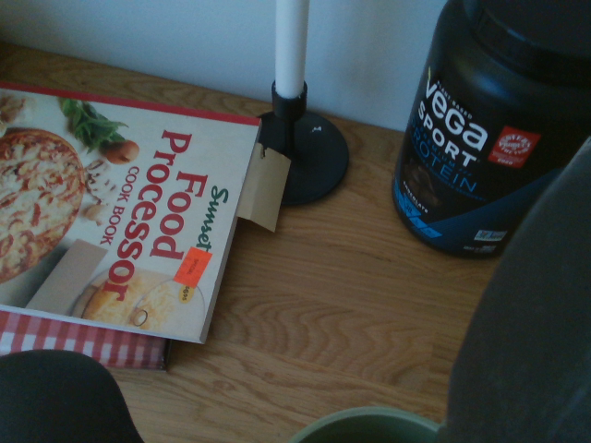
camera to the point at (408,314) distance pls
I need it in inches. Roughly is fine. Reply in plain English.
Answer: The camera is 17in from the point at (408,314).
how far away is the point at (59,127) from the point at (30,41)
I need it in inches. Roughly is fine. Reply in plain English.
Answer: It comes to 6in.
Taking depth into account, what's the distance between the point at (505,27) and the point at (253,397) in inches? Roughly is fine. Reply in plain English.
Answer: Close to 11in.
